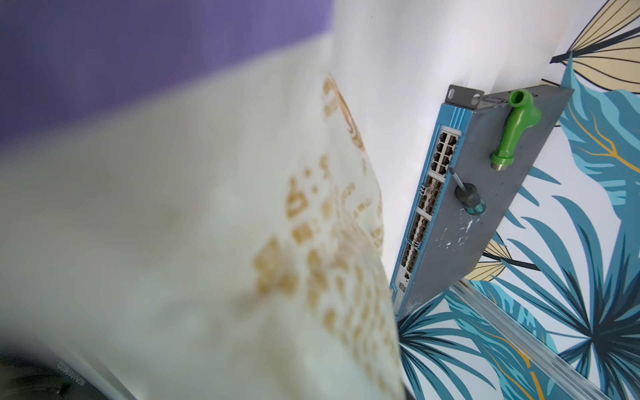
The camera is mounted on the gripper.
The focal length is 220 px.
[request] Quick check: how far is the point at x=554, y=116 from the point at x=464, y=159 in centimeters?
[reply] 24.3 cm
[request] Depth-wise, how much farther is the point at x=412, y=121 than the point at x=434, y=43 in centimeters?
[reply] 4.1 cm
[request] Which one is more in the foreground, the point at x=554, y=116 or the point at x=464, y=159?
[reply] The point at x=464, y=159
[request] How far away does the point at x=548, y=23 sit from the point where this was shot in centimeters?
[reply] 34.1 cm
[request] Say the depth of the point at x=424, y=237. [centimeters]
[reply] 39.2 cm
